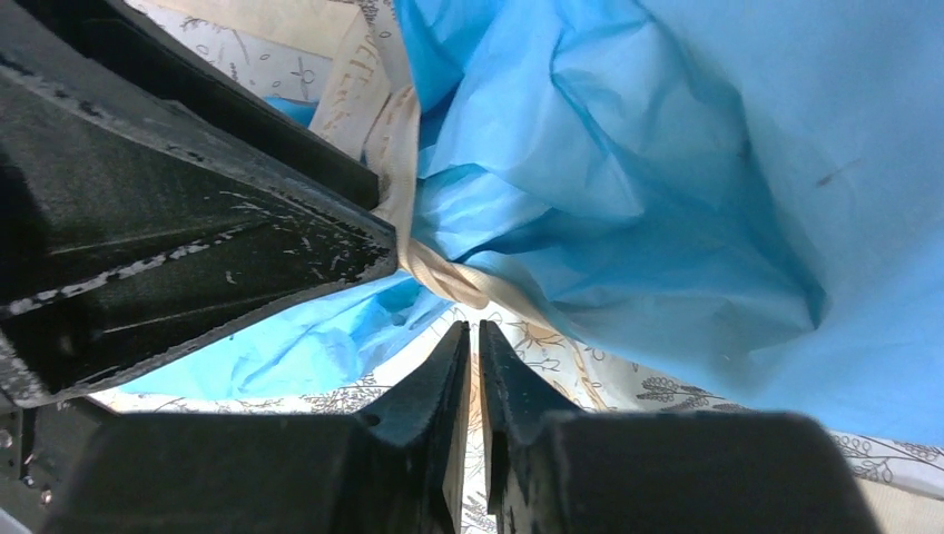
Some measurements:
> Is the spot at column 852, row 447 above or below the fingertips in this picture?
below
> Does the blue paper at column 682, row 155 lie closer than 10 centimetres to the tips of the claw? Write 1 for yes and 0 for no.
1
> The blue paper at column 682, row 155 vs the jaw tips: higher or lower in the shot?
higher
